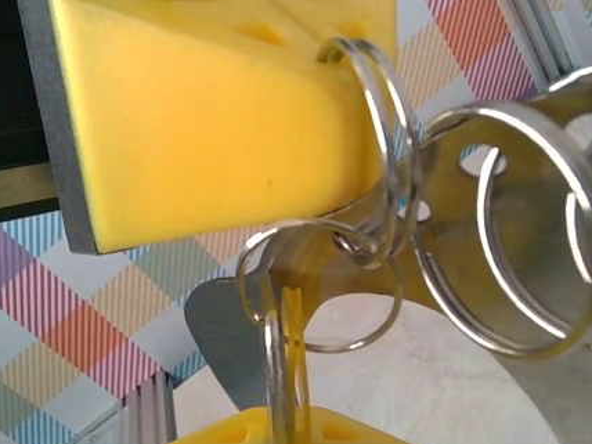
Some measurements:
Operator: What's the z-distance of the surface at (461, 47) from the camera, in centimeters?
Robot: 76.2 centimeters
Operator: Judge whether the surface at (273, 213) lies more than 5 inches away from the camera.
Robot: No
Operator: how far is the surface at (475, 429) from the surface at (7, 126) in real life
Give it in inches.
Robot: 17.2 inches
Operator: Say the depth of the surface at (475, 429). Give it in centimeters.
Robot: 44.6 centimeters
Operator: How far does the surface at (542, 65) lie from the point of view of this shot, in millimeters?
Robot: 792 millimeters
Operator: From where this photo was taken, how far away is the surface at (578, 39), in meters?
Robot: 0.731 meters
